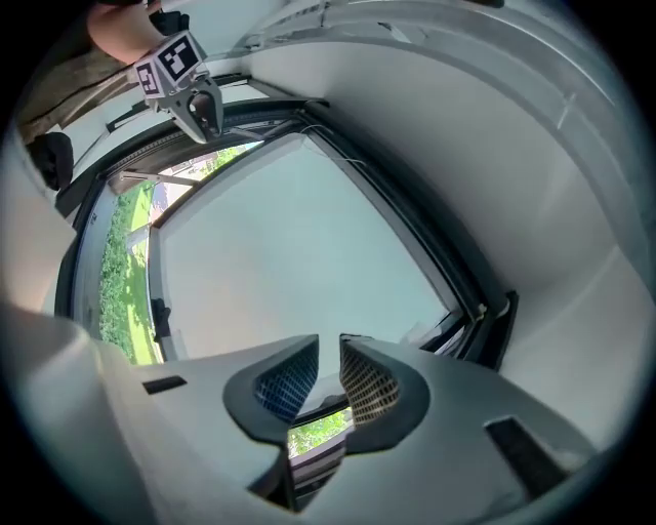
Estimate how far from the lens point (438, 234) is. 25.8 cm
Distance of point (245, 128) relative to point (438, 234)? 64.3 cm
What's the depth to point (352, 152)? 32.7 cm
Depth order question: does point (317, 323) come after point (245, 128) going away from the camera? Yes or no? no
